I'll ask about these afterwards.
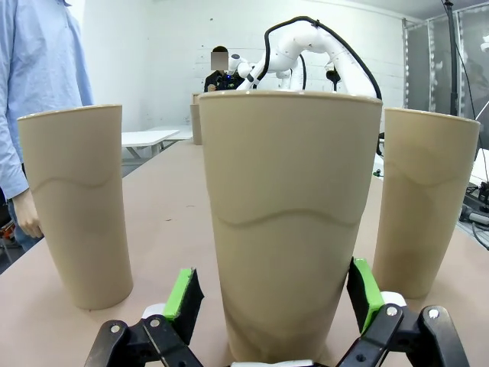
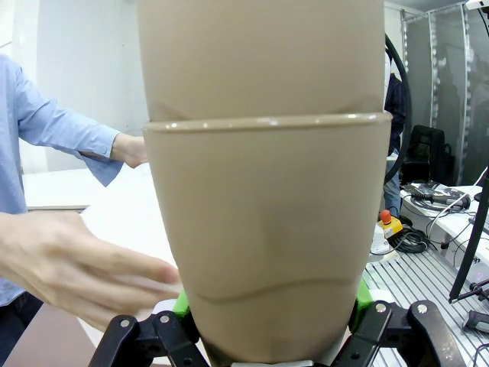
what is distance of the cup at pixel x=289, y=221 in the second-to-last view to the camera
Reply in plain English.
The distance between the lens and the cup at pixel x=289, y=221 in the second-to-last view is 0.099 m.
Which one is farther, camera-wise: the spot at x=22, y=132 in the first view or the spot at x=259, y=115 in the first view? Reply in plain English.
Between the spot at x=22, y=132 in the first view and the spot at x=259, y=115 in the first view, the greater distance from the camera belongs to the spot at x=22, y=132 in the first view.
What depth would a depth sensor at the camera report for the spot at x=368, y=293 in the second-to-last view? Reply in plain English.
The camera is separated from the spot at x=368, y=293 in the second-to-last view by 0.101 m.
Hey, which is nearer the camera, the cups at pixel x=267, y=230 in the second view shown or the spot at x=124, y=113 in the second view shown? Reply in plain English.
Of the cups at pixel x=267, y=230 in the second view shown and the spot at x=124, y=113 in the second view shown, the lower depth value goes to the cups at pixel x=267, y=230 in the second view shown.
